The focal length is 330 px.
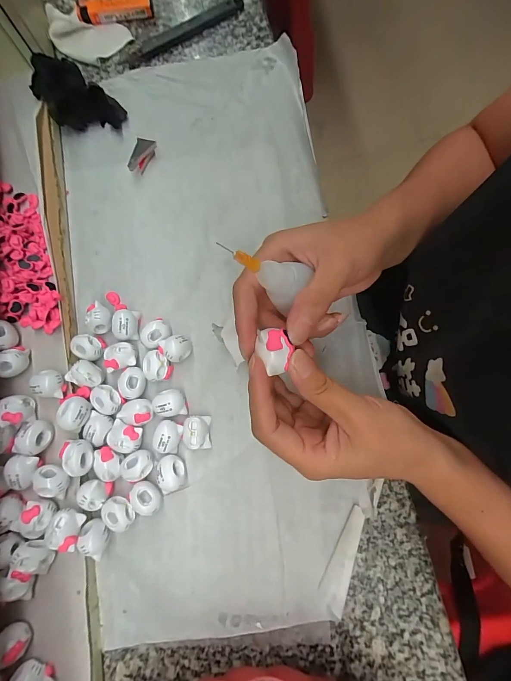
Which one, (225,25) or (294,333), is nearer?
(294,333)

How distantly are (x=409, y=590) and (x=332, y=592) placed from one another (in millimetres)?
58

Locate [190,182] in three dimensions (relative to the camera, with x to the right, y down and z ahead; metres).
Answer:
(-0.062, -0.150, 0.313)

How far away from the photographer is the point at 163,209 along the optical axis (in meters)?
0.306

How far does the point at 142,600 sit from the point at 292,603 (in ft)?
0.357

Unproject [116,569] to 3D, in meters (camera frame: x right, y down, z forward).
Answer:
(-0.104, 0.173, 0.248)

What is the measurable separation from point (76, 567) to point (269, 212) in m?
0.319

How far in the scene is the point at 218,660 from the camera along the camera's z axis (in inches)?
9.23

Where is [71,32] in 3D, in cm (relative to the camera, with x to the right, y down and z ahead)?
(-19.5, -32.6, 34.8)

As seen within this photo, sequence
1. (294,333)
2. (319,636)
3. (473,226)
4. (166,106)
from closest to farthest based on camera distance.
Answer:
1. (294,333)
2. (473,226)
3. (319,636)
4. (166,106)

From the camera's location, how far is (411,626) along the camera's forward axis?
234mm

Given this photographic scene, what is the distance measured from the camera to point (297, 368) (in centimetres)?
17.5

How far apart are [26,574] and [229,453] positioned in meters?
0.153

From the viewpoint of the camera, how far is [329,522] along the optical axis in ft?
0.802

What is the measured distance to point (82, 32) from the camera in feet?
1.150

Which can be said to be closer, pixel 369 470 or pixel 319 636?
pixel 369 470

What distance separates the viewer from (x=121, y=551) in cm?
24.9

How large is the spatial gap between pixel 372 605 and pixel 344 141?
1607mm

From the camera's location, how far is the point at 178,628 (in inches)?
9.25

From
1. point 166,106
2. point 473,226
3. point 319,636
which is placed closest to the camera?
point 473,226

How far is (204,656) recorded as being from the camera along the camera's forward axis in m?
0.236

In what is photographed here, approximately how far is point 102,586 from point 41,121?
40.4cm

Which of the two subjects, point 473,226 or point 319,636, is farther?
point 319,636
